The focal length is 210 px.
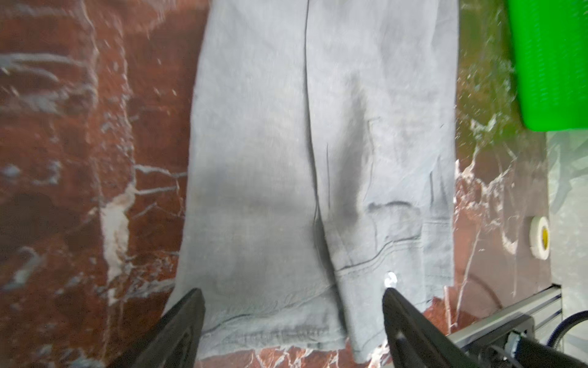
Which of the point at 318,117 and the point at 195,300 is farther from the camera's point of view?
the point at 318,117

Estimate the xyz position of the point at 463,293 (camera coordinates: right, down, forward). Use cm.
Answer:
(21.1, 12.7, 25.5)

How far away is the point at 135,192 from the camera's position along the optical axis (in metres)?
0.105

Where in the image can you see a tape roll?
(539, 237)

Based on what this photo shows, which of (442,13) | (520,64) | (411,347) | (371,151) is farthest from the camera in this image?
(520,64)

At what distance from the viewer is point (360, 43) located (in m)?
0.158

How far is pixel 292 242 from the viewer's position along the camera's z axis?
0.447ft

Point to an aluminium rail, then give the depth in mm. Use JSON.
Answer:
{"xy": [524, 309], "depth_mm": 339}

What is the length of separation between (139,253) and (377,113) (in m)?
0.173

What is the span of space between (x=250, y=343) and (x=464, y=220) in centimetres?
28.6

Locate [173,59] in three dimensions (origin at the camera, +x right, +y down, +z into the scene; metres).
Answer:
(-0.067, -0.065, 0.115)

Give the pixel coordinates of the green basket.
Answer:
[553,63]

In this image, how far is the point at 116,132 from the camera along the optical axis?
0.335 feet

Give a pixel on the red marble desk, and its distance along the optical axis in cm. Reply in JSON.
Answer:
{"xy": [63, 159], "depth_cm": 9.3}

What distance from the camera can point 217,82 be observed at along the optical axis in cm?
11.3

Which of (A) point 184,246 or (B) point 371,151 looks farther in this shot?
(B) point 371,151

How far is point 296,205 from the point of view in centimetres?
13.8

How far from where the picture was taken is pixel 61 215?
92 mm

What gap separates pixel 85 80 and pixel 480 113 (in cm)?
42.3

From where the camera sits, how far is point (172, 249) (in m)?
0.111

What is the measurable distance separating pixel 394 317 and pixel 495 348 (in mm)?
329

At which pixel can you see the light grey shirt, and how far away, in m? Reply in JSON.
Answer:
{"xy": [318, 143], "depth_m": 0.144}
